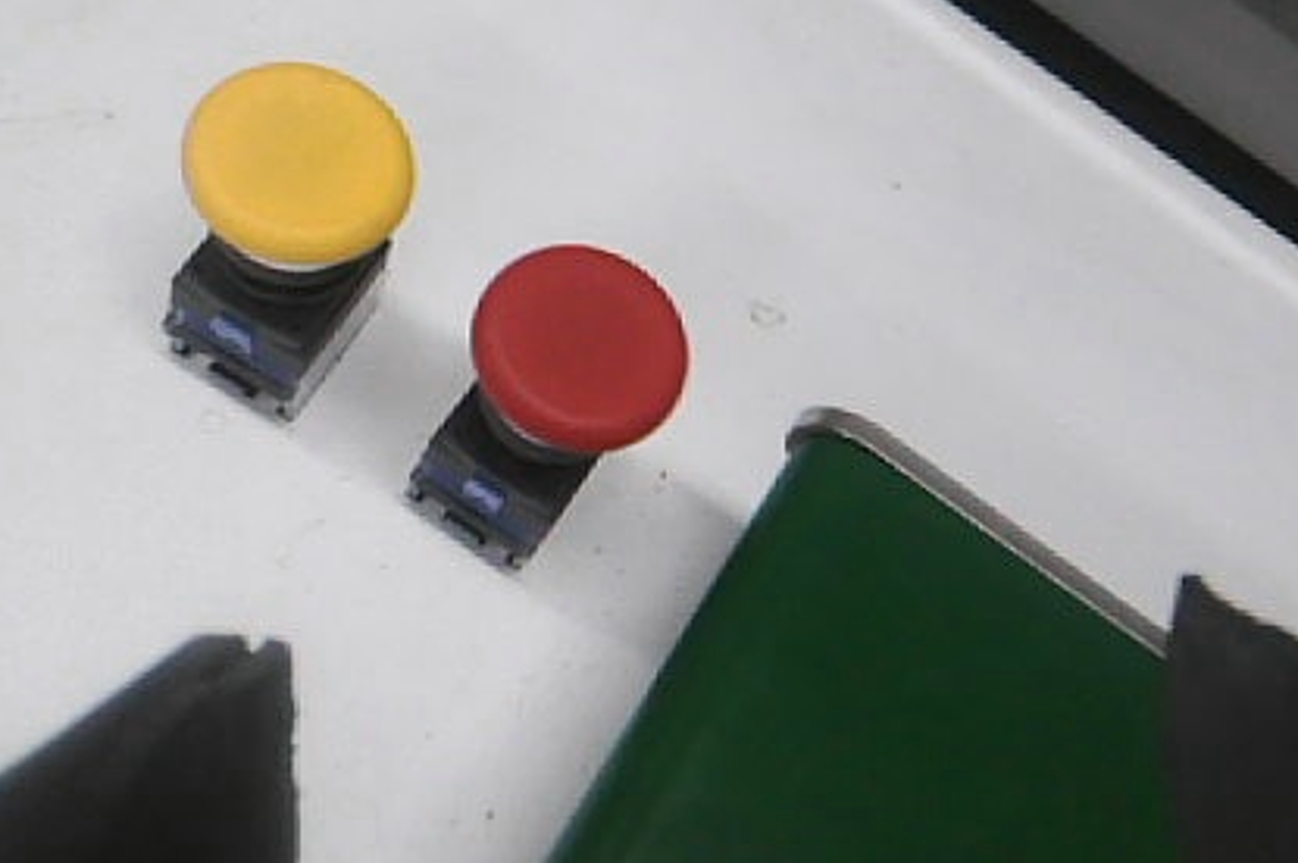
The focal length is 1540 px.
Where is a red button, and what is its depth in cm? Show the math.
Pixel: (583, 358)
Opposite edges: (503, 272), (656, 424)
Size in the image = sqrt((656 - 503)**2 + (424 - 272)**2) = 216 px
Actual size ~ 3.7 cm
Distance = focal length * actual size / size in the image = 1540 * 3.7 / 216 = 26.4 cm
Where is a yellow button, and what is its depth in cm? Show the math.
Pixel: (298, 161)
Opposite edges: (186, 164), (414, 164)
Size in the image = 414 - 186 = 228 px
Actual size ~ 3.7 cm
Distance = focal length * actual size / size in the image = 1540 * 3.7 / 228 = 25.0 cm
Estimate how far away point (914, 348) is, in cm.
37.1
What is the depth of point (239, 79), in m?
0.264
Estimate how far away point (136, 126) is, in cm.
33.2
